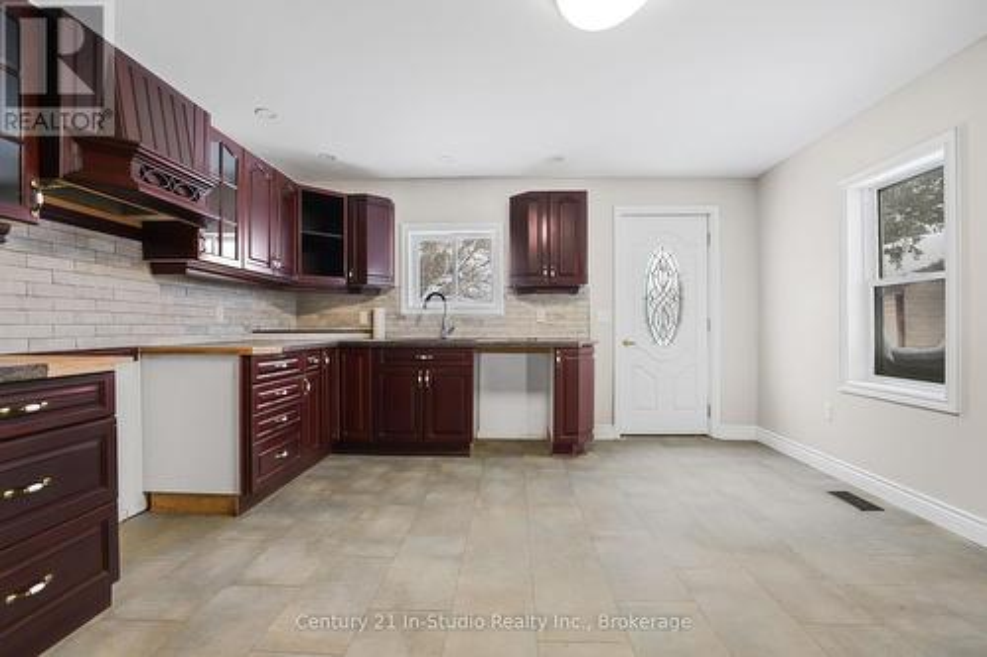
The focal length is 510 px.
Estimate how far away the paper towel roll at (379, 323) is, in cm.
472.7
